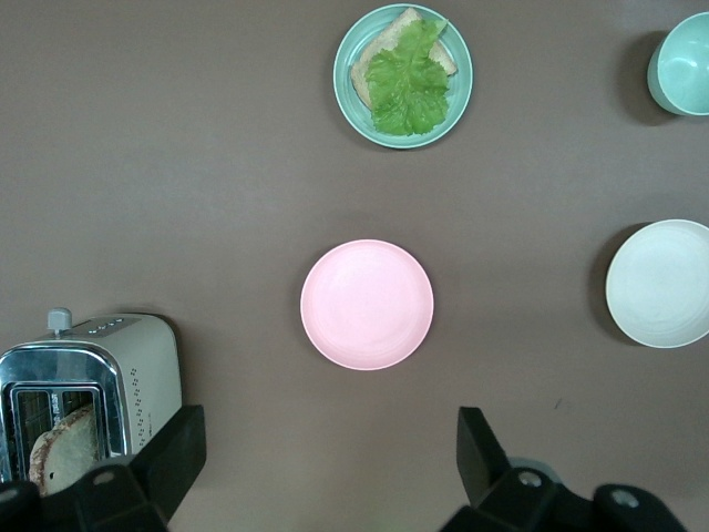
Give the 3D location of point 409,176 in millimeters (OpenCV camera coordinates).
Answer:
(77, -141, 645)

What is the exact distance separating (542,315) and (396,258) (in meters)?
0.25

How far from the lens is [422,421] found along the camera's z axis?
683 millimetres

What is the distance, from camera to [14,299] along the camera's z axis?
65.0 cm

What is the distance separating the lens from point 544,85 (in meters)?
0.63

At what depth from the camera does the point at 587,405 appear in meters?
0.69

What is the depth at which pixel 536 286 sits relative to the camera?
2.180 ft

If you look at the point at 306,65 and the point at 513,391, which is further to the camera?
the point at 513,391

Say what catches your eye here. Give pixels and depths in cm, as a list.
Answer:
- beige plate (661, 285): 65.7 cm
- pink plate (367, 303): 65.8 cm

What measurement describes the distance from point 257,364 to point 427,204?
0.36 meters

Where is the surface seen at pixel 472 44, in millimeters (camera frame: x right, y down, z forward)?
(168, -332, 626)

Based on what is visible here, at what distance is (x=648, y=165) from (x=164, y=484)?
0.76m

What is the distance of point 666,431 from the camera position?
0.69 m

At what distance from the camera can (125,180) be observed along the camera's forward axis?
2.086 feet

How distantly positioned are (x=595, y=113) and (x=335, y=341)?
20.55 inches

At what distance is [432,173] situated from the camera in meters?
0.65

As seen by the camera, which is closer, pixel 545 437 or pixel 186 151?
pixel 186 151

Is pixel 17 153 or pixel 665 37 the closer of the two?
pixel 665 37
